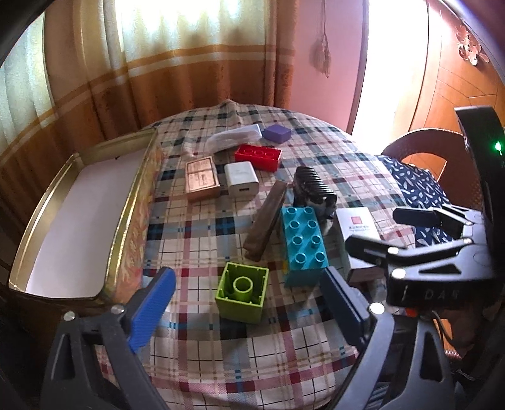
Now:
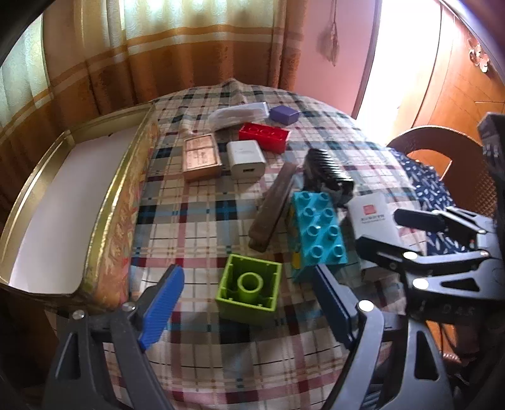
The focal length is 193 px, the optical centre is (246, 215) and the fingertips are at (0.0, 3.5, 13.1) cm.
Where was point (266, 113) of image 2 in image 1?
[259, 134]
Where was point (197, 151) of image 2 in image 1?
[198, 173]
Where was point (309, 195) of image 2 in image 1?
[295, 210]
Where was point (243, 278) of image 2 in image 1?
[237, 281]
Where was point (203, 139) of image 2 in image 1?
[203, 162]
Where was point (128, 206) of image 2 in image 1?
[139, 224]
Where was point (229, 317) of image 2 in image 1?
[228, 316]
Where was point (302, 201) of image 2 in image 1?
[288, 215]
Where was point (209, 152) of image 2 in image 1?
[209, 174]
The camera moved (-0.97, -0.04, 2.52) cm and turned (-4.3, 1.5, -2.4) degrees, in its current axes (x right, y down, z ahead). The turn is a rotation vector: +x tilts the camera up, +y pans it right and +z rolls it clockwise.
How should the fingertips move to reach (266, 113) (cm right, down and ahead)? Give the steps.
Same point in image 1: (259, 134)
Lens distortion: too large to triangulate
Depth ≈ 25.1 cm
Right of the camera ≈ 2.8 cm
Down from the camera ≈ -14.9 cm
From the fingertips = (right, down, depth) - fingertips = (2.8, -14.9, 25.1) - (0.0, 3.5, 13.1) = (2.8, -18.4, 12.0) cm
Between the fingers? no
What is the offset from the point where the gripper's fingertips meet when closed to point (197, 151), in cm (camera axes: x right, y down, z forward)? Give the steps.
Same point in image 1: (198, 173)
Lens distortion: small
Corrected for the turn = (198, 173) rotated by (4.3, -1.5, 2.4) degrees = (194, 155)
Shift in y = 155 - 151 = 4 px, too small to triangulate
Depth ≈ 21.4 cm
Right of the camera ≈ -5.8 cm
Down from the camera ≈ -7.6 cm
From the fingertips = (right, down, depth) - fingertips = (-5.8, -7.6, 21.4) - (0.0, 3.5, 13.1) = (-5.8, -11.1, 8.3) cm
Between the fingers? no
